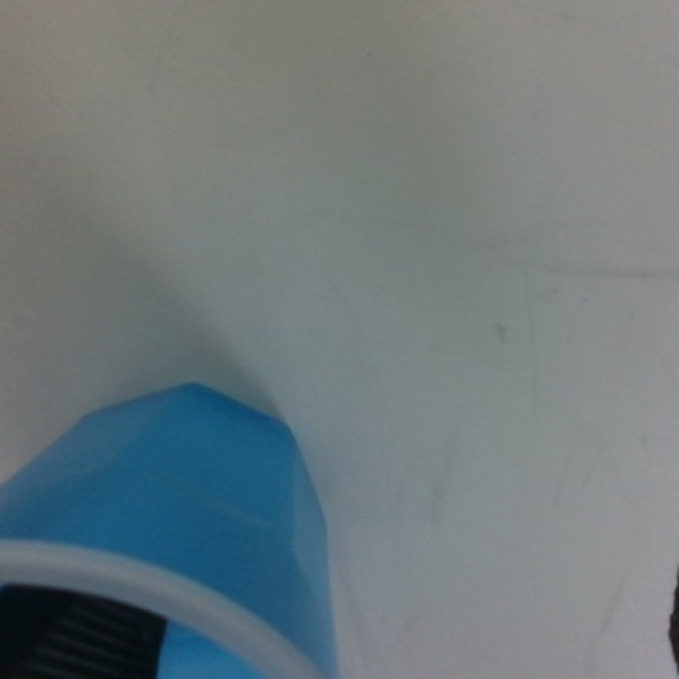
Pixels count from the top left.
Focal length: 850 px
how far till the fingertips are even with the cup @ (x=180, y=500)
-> 10 mm.
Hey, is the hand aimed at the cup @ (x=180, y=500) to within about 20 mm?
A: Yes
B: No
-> B
